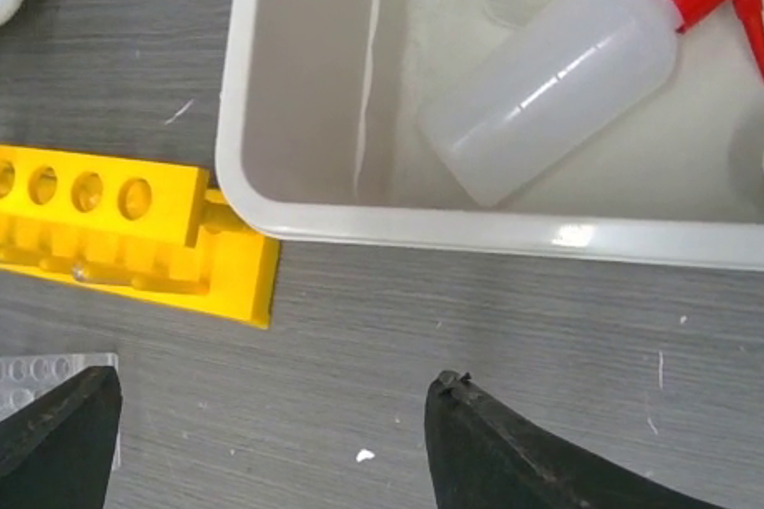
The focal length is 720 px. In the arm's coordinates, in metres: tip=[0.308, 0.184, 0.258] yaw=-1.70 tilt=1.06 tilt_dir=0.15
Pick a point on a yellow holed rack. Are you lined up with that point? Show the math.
Yellow holed rack: at (115, 225)
Going straight down, the gripper lands at: (486, 381)
Error right in the image ~ -0.162 m
Error up in the image ~ 0.079 m
Image right, in the arm's axes = (cos(yaw), sin(yaw)) = (cos(-1.70), sin(-1.70)) = (-0.129, -0.992)
Image up, in the arm's axes = (-sin(yaw), cos(yaw)) = (0.992, -0.129)
Move = error right * image right + error up * image up = -0.162 * (-0.129, -0.992) + 0.079 * (0.992, -0.129) = (0.099, 0.151) m
New position = tip + move = (0.308, 0.184) + (0.099, 0.151) = (0.407, 0.335) m
Distance to move = sqrt(0.099**2 + 0.151**2) = 0.181 m
Lined up (within 0.02 m)? 0.181 >= 0.02, so no
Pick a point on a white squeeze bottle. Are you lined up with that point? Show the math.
White squeeze bottle: at (586, 60)
Going straight down, the gripper lands at: (486, 381)
Error right in the image ~ 0.058 m
Error up in the image ~ 0.136 m
Image right, in the arm's axes = (cos(yaw), sin(yaw)) = (cos(-1.70), sin(-1.70)) = (-0.129, -0.992)
Image up, in the arm's axes = (-sin(yaw), cos(yaw)) = (0.992, -0.129)
Move = error right * image right + error up * image up = 0.058 * (-0.129, -0.992) + 0.136 * (0.992, -0.129) = (0.127, -0.075) m
New position = tip + move = (0.308, 0.184) + (0.127, -0.075) = (0.435, 0.109) m
Distance to move = sqrt(0.127**2 + (-0.075)**2) = 0.147 m
Lined up (within 0.02 m)? 0.147 >= 0.02, so no
